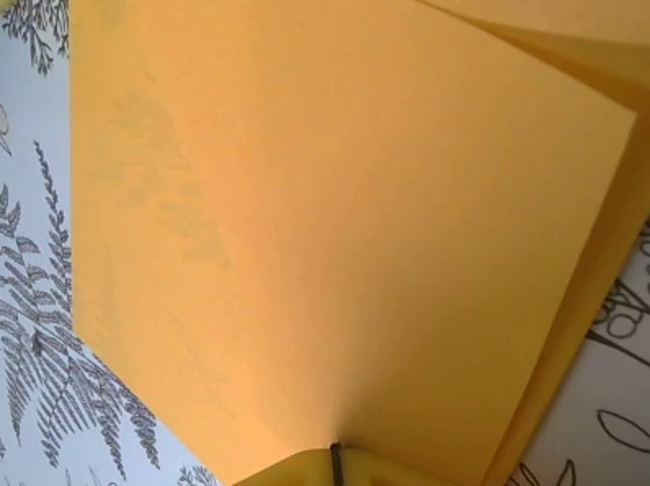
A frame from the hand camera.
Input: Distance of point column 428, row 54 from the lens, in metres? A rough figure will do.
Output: 0.06 m
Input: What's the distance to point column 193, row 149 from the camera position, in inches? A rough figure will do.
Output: 4 in
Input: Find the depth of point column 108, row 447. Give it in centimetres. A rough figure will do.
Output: 15 cm
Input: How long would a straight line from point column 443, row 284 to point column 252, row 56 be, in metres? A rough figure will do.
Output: 0.04 m
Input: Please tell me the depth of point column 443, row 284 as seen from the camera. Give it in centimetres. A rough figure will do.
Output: 7 cm
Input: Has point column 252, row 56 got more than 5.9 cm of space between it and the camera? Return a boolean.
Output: true
